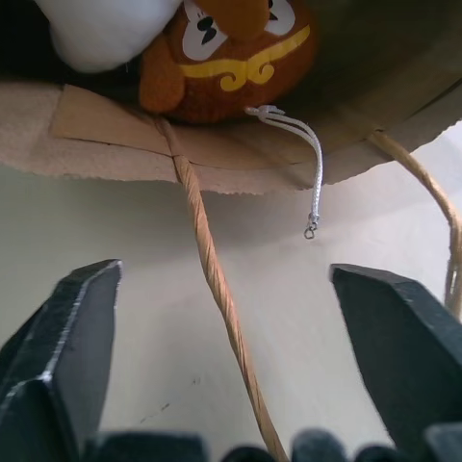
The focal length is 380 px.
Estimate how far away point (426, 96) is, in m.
0.153
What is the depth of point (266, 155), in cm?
16.0
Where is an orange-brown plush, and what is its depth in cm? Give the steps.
Position in the image: (203, 74)
Edges: (142, 61), (312, 61)
Size in pixels = 312 - 142 = 170 px
True size ≈ 7.1 cm
Distance = focal length · true size / size in pixels = 380 · 7.1 / 170 = 15.9 cm
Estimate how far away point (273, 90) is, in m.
0.160
